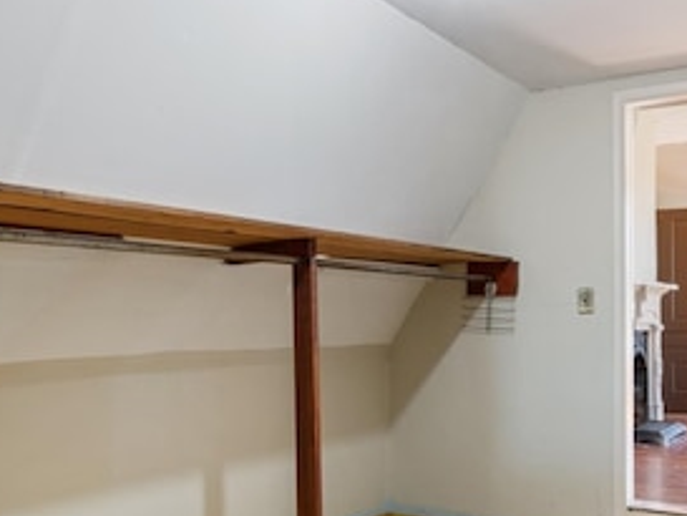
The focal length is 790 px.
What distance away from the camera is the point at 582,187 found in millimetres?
3810

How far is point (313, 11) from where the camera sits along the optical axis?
2.76 m

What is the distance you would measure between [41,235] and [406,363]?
2.45 metres

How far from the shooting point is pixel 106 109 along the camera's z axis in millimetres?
2449

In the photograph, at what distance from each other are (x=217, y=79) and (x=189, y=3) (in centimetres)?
27

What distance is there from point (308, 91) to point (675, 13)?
1.41 m

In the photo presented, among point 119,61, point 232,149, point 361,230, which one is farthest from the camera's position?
point 361,230

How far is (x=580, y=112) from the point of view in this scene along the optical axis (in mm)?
3850

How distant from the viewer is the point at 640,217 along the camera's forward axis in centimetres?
529

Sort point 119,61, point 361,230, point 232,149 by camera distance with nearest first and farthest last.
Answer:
1. point 119,61
2. point 232,149
3. point 361,230

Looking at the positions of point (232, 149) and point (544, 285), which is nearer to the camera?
point (232, 149)

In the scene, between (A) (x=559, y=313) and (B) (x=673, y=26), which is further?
(A) (x=559, y=313)

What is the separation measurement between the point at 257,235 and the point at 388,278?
4.57 feet

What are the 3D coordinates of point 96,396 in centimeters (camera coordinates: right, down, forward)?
(-92, 54, 311)

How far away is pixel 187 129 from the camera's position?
106 inches

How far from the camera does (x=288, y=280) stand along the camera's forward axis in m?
3.64

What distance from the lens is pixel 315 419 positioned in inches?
116

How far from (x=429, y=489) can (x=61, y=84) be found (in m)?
2.92

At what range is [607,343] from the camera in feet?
12.0

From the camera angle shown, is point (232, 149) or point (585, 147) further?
point (585, 147)

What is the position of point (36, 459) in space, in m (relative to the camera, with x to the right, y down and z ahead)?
(-1.07, 0.72, 2.91)

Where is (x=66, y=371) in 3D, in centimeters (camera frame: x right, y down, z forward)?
(-100, 43, 302)

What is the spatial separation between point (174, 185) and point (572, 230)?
78.0 inches
